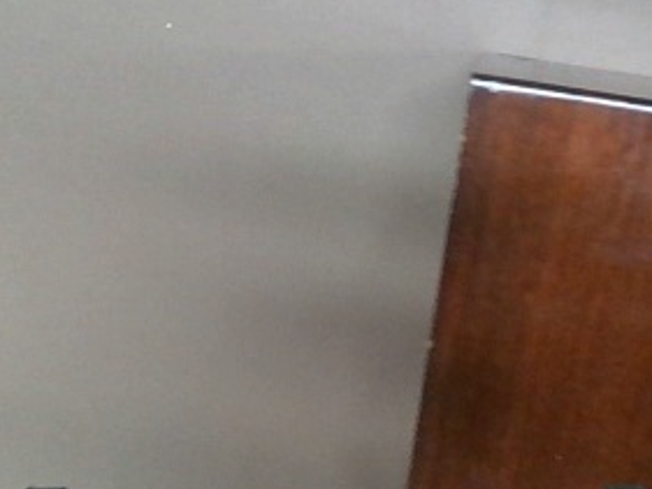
Question: Is distance camera to the surface at (172, 302) smaller than 1200 mm? Yes or no?
Answer: Yes.

Question: Give me the range from the camera to the surface at (328, 323). (Unit: mm) No need to be exact.
Answer: Around 602 mm.

Question: Find the distance between the surface at (147, 170) and the camera. (Unit: mm) No need to be exact.
Answer: Around 600 mm.

Question: I want to know how far the surface at (212, 110) is from the surface at (244, 10). (Unit: mm) No need to be exact.
Answer: Around 67 mm.

Question: Give me the depth of the surface at (539, 246). (Unit: mm) No need to be exact.
Answer: Around 356 mm.

Question: Depth of the surface at (212, 110) from the viewer? (Unit: mm) No need to be exact.
Answer: Around 581 mm.

Question: How far is the surface at (147, 170) located from the surface at (172, 302)? (Unit: mm) No need to be exact.
Answer: Around 91 mm.

Question: Compute the norm of the vector from the surface at (532, 54) to the surface at (328, 323). (Unit: mm) No need to be exact.
Answer: Around 219 mm.

